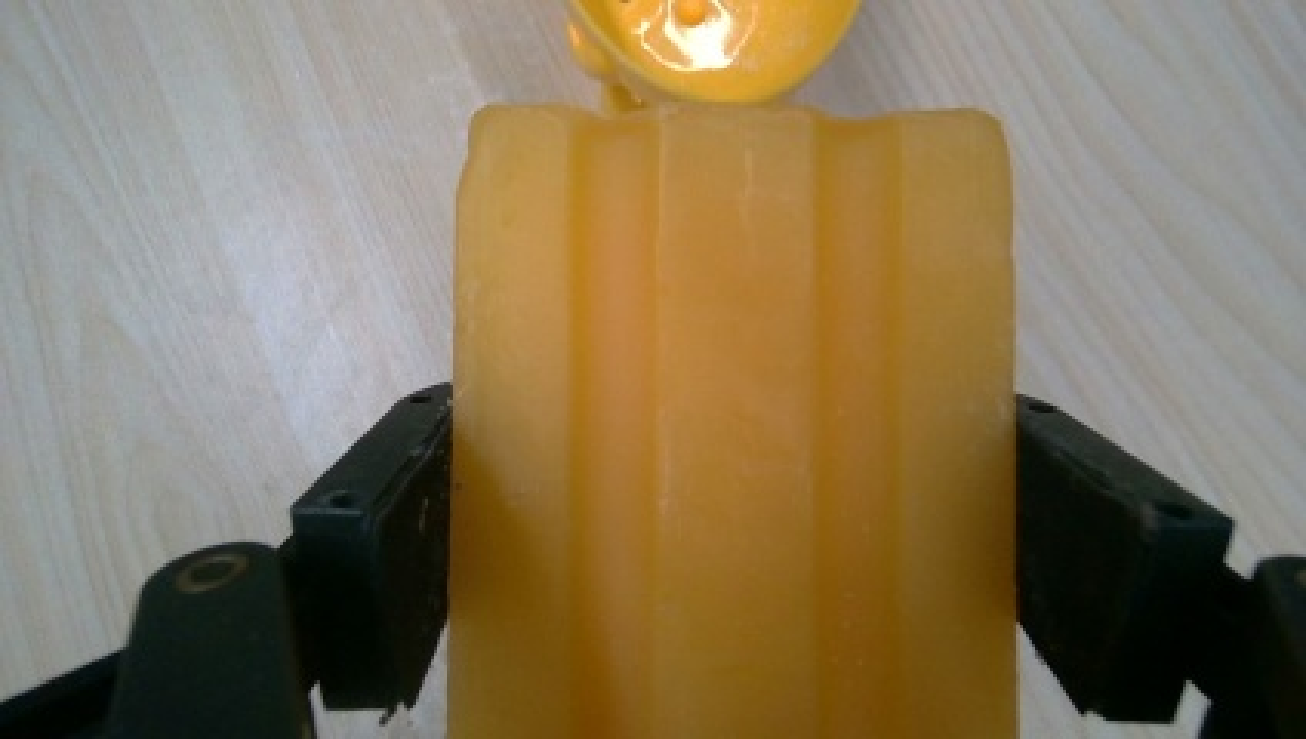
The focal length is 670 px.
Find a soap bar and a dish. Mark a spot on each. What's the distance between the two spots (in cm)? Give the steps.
Soap bar: pixel (737, 417), depth ≈ 7.6 cm
Dish: pixel (709, 35), depth ≈ 13.4 cm
Offset in the image plane ≈ 7.3 cm
Depth offset = 13.4 - 7.6 = 5.8 cm
Total distance = sqrt(offset in the image plane^2 + depth offset^2) = sqrt(7.3^2 + 5.8^2) = 9.3 cm
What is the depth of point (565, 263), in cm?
7.8
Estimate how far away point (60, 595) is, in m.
0.166
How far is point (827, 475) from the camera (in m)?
0.077
